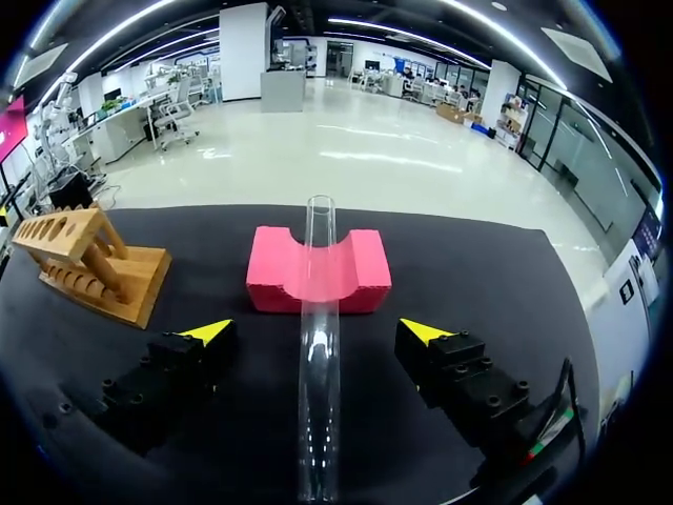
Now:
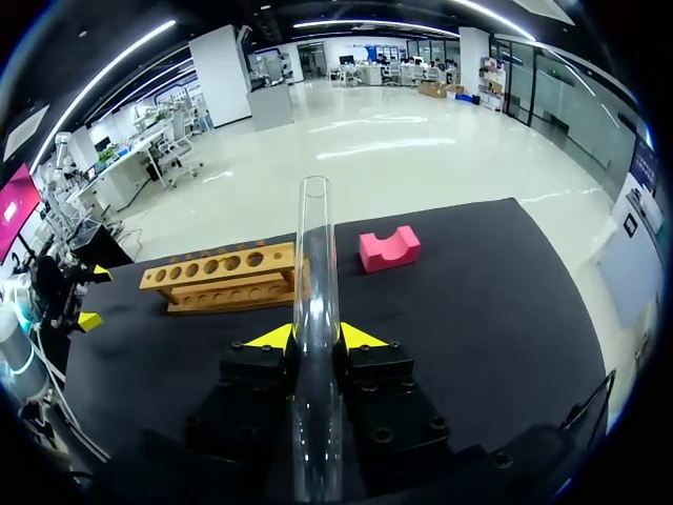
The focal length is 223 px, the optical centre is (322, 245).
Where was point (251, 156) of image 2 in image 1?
[249, 136]
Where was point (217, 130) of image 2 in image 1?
[224, 105]
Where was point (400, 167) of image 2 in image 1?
[398, 180]
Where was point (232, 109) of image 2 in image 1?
[244, 86]
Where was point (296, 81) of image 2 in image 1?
[317, 75]
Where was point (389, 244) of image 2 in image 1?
[323, 266]
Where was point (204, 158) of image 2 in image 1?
[202, 127]
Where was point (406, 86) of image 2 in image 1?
[425, 104]
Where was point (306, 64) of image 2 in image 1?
[332, 62]
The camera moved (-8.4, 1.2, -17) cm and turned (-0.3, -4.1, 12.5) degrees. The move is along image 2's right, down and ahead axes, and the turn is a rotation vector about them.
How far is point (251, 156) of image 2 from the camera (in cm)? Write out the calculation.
Match in image 1: (249, 136)
Lens distortion: too large to triangulate
Depth by eye ≈ 262.7 cm
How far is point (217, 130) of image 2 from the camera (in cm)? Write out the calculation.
Match in image 1: (224, 105)
Lens distortion: too large to triangulate
Depth by eye ≈ 402.6 cm
